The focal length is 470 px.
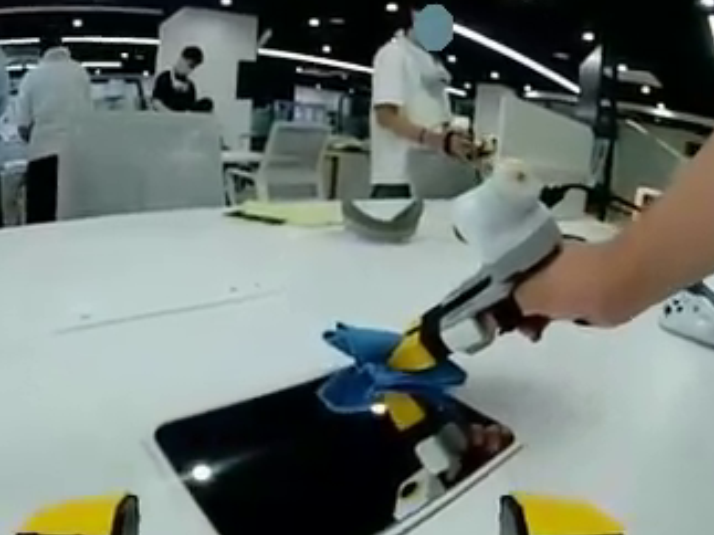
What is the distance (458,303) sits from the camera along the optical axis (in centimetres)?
39.3

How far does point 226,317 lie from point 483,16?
565.0 centimetres

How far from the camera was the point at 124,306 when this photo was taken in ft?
1.65

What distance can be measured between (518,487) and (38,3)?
647.2 centimetres

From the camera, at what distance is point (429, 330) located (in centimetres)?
38.2

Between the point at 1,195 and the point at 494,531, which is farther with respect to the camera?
the point at 1,195

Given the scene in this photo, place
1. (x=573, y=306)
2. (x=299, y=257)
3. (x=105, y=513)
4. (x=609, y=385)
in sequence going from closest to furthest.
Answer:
(x=105, y=513)
(x=573, y=306)
(x=609, y=385)
(x=299, y=257)

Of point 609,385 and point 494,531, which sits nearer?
point 494,531

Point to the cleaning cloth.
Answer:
(368, 368)

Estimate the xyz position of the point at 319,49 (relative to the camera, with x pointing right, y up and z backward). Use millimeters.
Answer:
(-431, 2823, -5601)

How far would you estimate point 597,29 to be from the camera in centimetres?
444.5

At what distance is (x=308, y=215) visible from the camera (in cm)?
110.3

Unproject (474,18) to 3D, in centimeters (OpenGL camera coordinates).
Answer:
(147.7, 301.0, -500.7)

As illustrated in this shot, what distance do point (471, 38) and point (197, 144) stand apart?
5.25m

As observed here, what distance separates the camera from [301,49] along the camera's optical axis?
18.393 ft

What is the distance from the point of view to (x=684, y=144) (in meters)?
5.02

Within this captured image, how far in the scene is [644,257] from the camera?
0.892 ft

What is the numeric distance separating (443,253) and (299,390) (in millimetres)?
588
